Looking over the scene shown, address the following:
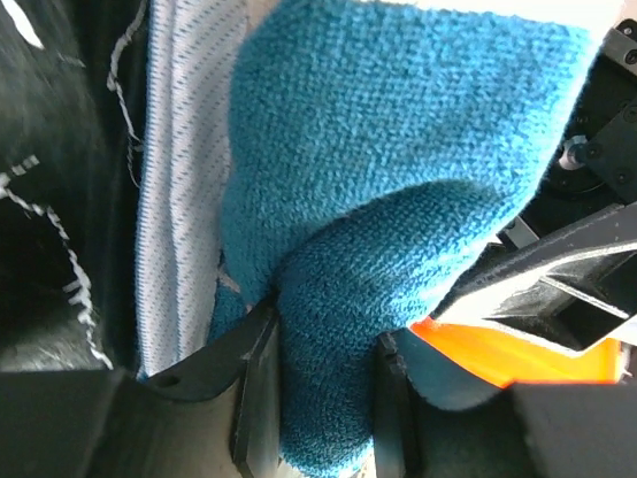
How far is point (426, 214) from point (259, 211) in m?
0.038

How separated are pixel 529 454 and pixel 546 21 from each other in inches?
2.87

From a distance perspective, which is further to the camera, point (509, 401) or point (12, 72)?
point (12, 72)

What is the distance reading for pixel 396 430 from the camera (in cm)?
8.3

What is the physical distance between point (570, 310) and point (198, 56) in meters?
0.155

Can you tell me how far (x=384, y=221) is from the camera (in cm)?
9.7

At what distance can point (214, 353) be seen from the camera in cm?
8.8

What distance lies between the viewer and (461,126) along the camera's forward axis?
85 mm

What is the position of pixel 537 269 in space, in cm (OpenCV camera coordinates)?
(6.3, 0.9, 12.7)

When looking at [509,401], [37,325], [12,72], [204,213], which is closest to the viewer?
[509,401]

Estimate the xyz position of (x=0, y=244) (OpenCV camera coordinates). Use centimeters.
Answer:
(-5.8, 0.1, 8.3)

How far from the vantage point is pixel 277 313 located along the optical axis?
11.8cm

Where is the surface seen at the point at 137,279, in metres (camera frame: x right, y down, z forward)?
(-0.047, 0.011, 0.117)

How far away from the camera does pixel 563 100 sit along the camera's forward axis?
84 millimetres

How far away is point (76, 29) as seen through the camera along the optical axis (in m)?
0.082

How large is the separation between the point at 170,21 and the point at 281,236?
5.2 centimetres

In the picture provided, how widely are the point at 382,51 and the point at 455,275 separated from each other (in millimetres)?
56

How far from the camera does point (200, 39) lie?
3.95 inches

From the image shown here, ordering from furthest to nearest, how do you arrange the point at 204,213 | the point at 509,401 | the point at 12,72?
the point at 204,213 → the point at 12,72 → the point at 509,401

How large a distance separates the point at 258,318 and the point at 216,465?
1.92 inches

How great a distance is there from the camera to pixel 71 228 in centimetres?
9.6

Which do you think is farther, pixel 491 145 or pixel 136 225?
pixel 136 225

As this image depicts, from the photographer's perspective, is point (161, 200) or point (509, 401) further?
point (161, 200)
